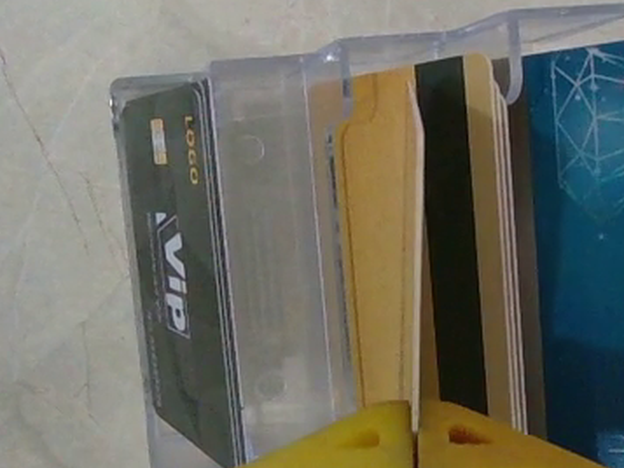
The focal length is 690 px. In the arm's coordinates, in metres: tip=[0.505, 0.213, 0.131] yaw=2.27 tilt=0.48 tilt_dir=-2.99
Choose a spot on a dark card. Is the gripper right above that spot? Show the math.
Dark card: pixel (182, 271)
Going straight down, the gripper lands at: (350, 342)
Error right in the picture ≈ -0.035 m
Error up in the picture ≈ 0.011 m
Picture right, in the arm's axes = (cos(yaw), sin(yaw)) = (cos(2.27), sin(2.27)) = (-0.644, 0.765)
Picture up, in the arm's axes = (-sin(yaw), cos(yaw)) = (-0.765, -0.644)
Move = error right × picture right + error up × picture up = -0.035 × (-0.644, 0.765) + 0.011 × (-0.765, -0.644) = (0.014, -0.034) m
New position = tip + move = (0.505, 0.213) + (0.014, -0.034) = (0.519, 0.179) m
Distance to move = √(0.014² + (-0.034)²) = 0.037 m
Lined up (within 0.02 m)? 0.037 ≥ 0.02, so no
